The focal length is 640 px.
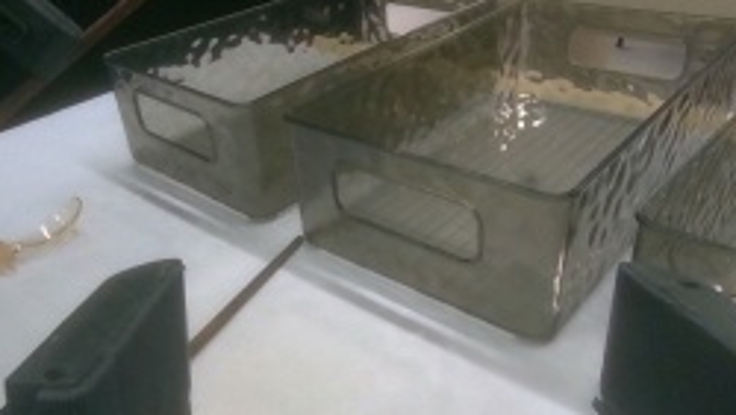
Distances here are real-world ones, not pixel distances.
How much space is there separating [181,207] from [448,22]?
8.91 inches

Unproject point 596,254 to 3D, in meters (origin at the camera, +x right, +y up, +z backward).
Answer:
(0.101, -0.021, -0.288)

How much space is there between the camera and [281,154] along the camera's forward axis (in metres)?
0.371

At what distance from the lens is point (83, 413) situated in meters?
0.062

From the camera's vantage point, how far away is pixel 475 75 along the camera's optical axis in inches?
18.44

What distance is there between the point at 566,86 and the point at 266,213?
25.9cm

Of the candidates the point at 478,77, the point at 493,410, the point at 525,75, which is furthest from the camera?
the point at 525,75

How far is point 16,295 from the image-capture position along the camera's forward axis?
0.336 meters

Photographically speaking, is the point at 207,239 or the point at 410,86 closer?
the point at 207,239

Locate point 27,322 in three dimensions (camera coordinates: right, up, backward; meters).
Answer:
(-0.175, -0.059, -0.316)

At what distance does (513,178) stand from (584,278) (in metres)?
0.136

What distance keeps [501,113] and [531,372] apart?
267 millimetres

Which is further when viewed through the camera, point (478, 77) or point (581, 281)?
point (478, 77)

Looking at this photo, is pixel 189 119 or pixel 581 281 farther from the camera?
pixel 189 119

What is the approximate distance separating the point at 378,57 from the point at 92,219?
209mm

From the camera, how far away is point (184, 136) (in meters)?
0.401

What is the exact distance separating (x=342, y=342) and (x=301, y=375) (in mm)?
27

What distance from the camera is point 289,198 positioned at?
390 mm

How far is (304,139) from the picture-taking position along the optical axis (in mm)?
316

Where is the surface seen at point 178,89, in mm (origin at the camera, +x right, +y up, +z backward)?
(-111, 68, -373)

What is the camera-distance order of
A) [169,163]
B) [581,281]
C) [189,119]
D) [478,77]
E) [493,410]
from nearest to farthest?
[493,410]
[581,281]
[189,119]
[169,163]
[478,77]

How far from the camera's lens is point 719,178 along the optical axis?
1.004 feet

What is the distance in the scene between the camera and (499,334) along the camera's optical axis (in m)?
0.290
